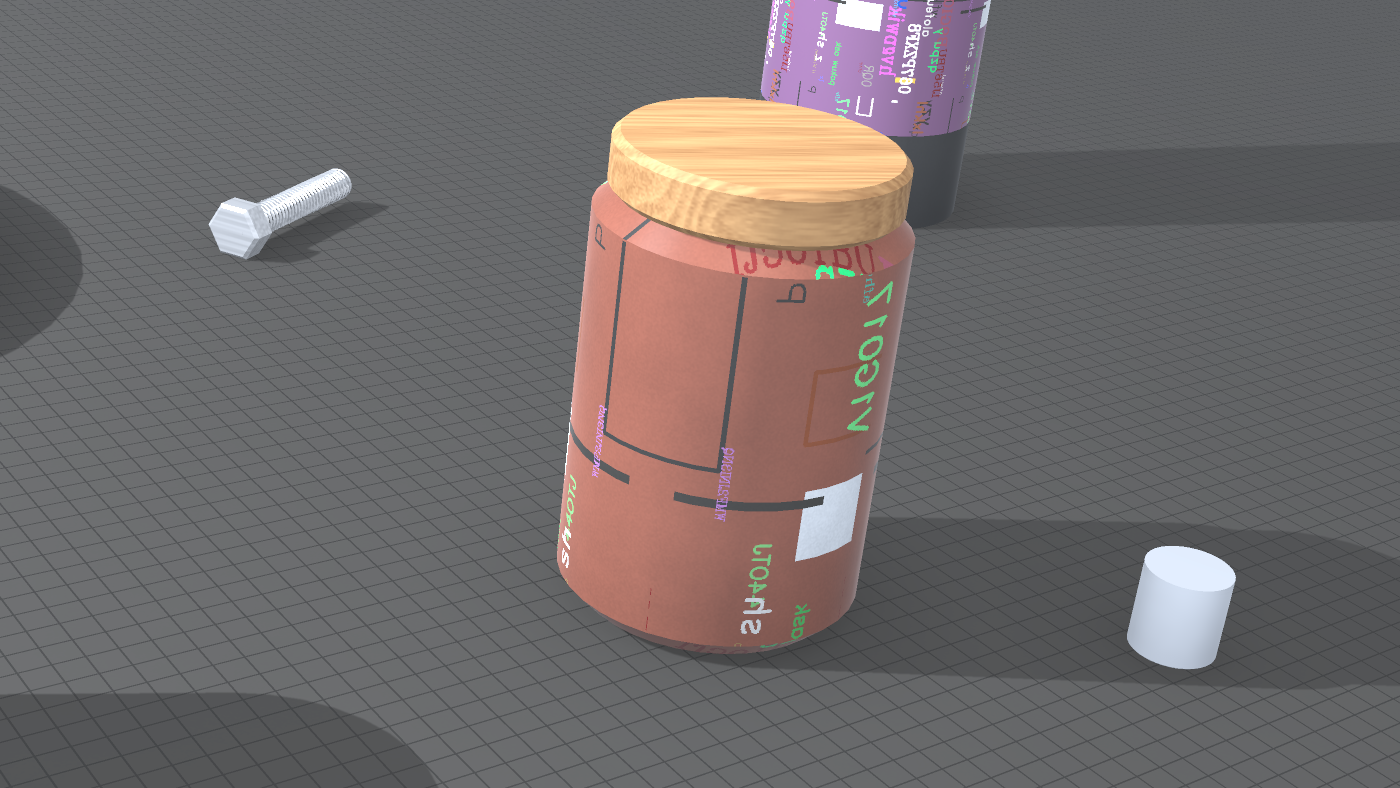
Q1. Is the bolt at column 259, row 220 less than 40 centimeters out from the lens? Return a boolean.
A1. False

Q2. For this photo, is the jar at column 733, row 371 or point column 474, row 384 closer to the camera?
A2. The jar at column 733, row 371.

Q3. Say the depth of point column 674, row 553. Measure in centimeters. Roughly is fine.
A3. 52 centimeters.

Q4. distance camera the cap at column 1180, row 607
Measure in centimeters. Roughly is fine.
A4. 55 centimeters.

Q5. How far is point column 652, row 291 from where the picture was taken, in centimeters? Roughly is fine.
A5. 49 centimeters.

